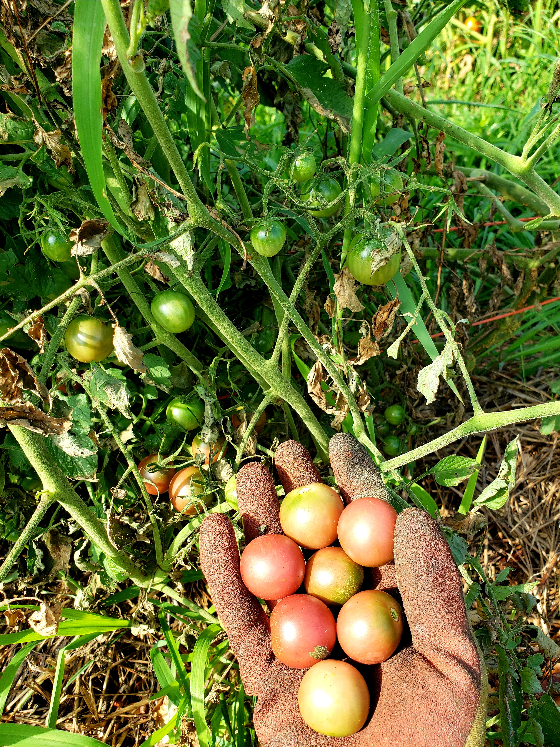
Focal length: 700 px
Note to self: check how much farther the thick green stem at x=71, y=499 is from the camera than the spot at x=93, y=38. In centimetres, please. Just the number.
10.3

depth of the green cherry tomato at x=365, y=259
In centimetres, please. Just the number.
33.0

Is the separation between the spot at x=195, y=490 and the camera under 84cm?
Yes.

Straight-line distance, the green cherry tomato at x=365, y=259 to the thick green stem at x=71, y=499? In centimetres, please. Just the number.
19.1

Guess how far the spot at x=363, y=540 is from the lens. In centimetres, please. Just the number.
33.9

